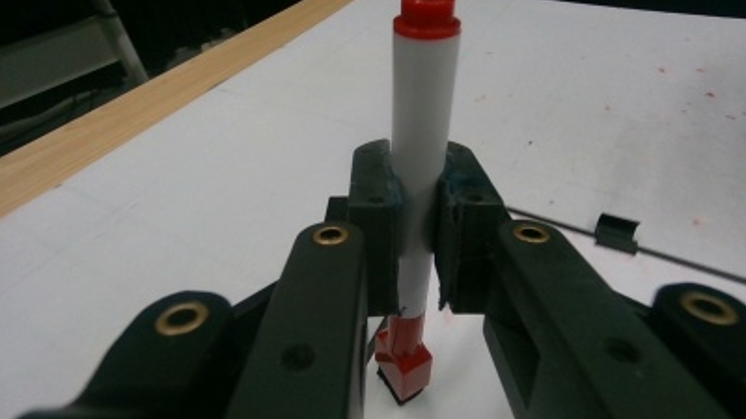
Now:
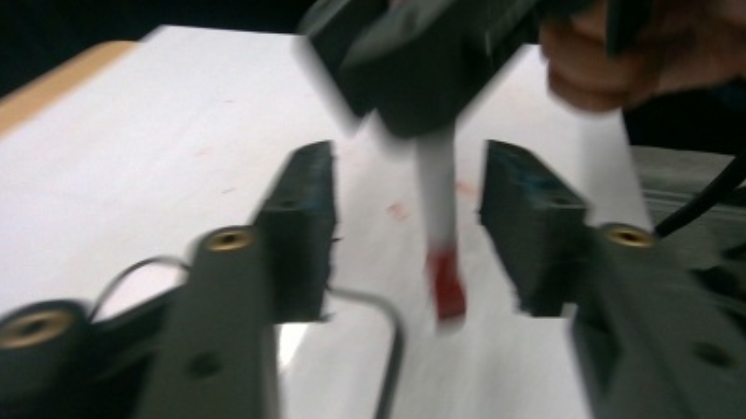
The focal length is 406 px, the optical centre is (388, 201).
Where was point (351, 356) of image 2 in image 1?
out of view
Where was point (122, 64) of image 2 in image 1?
[355, 9]
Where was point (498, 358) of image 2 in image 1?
out of view
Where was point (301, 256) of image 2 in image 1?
on the gripper
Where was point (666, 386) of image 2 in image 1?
on the gripper
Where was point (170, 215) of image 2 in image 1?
hidden
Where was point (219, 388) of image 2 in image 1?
on the gripper
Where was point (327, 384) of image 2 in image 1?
out of view
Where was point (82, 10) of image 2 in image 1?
out of view
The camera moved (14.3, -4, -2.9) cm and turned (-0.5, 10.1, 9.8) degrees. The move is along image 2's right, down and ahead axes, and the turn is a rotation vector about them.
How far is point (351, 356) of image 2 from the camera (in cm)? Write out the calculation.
Match in image 1: out of view, so can't triangulate
Depth by eye: about 18.7 cm
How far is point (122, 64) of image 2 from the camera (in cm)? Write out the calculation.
Match in image 1: (355, 9)
Lens distortion: small
Corrected for the turn = (355, 9) rotated by (0.5, -10.1, -9.8) degrees = (247, 12)
Disparity in x = 247 - 122 = 125 px
Pixels from centre = 247 - 388 = -141 px
Depth = (focal length * move right - pixels from centre * move ahead) / disparity = (406 * 14.3 - (-141) * (-2.9)) / 125 = (5805.8 - 408.9) / 125 = 5396.9 / 125 = 43.2 cm
